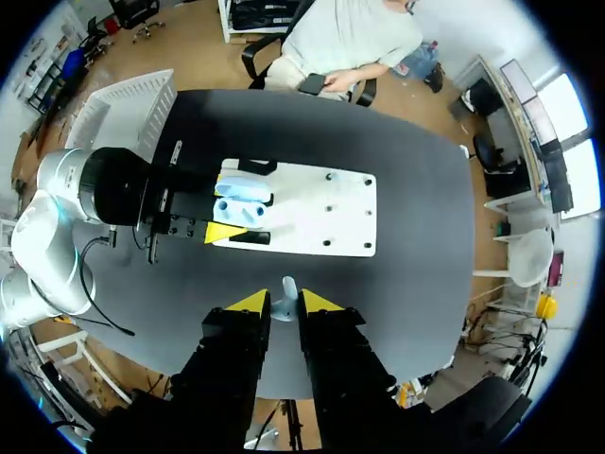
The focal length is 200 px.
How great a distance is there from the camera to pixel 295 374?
12.51 inches

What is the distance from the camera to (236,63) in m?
1.270

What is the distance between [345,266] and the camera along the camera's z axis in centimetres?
35.3

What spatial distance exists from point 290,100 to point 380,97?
56.29 inches

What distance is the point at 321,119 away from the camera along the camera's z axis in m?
0.388

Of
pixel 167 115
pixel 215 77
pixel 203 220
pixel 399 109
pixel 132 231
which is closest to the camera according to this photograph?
pixel 203 220

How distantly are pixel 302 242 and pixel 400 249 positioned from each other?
0.208 m

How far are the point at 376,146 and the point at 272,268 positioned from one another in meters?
0.335

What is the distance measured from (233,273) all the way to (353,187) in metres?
0.270

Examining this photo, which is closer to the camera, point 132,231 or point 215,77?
point 132,231

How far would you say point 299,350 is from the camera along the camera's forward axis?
32.6cm

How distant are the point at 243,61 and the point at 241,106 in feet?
1.712

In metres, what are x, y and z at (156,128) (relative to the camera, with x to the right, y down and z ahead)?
(-0.293, -0.201, 0.327)

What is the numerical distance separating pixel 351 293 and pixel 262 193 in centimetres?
27.7

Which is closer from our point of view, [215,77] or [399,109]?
[215,77]

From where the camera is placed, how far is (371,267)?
35.8cm

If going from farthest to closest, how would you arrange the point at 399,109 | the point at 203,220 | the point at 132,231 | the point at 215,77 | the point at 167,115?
the point at 399,109
the point at 215,77
the point at 167,115
the point at 132,231
the point at 203,220

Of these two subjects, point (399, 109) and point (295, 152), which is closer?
point (295, 152)

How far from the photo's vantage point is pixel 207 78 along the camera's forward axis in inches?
48.48

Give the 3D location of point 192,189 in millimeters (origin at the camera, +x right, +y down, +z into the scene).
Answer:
(-98, -31, 179)

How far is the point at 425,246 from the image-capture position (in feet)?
1.235

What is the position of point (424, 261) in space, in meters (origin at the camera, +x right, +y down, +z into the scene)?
(0.299, 0.092, 0.372)

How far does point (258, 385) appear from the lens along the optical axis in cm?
30.7
